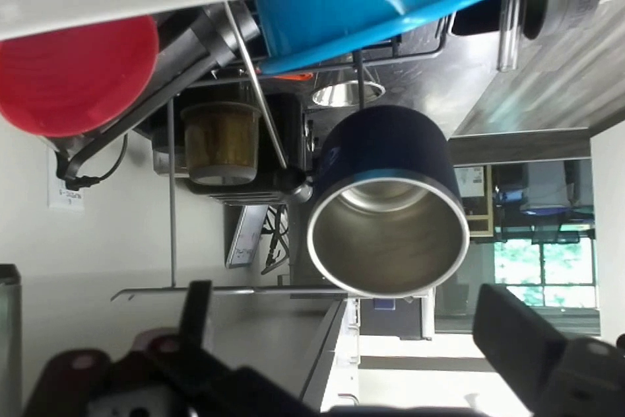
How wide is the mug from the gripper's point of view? My estimate is 0.086 m.
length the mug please Roughly 0.121 m at its longest.
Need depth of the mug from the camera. It's 0.326 m away.
